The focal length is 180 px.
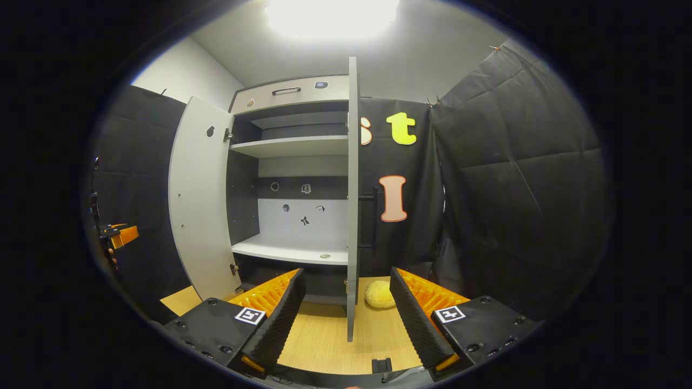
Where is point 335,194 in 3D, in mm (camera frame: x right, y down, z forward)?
(-53, -21, 807)

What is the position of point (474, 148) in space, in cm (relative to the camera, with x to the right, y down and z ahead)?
(58.6, -26.3, 61.0)

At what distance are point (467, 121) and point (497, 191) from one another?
425 mm

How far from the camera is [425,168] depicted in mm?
1045

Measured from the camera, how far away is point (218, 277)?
449mm

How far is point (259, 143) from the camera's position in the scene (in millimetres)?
525

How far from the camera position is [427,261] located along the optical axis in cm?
101.7

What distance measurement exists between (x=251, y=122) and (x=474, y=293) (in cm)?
141.3

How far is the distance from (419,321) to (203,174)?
26.63 inches

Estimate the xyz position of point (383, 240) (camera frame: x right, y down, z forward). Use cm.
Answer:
(22.7, 29.5, 104.5)

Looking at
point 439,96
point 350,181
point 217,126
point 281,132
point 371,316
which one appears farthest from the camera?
point 439,96

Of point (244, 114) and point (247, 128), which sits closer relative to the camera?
point (244, 114)

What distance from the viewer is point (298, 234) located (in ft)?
2.644

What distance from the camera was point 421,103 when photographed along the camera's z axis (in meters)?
1.067

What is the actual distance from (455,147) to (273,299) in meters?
1.027

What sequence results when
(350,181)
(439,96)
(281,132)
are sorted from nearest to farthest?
(350,181), (281,132), (439,96)

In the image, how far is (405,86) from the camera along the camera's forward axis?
3.533 feet

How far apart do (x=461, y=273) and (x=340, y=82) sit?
46.46 inches

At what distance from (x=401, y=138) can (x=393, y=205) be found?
507 mm

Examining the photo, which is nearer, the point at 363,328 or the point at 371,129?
the point at 363,328

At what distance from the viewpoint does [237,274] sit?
21.76 inches

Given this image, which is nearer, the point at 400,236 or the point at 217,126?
the point at 217,126

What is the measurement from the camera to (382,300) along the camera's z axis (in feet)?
1.994
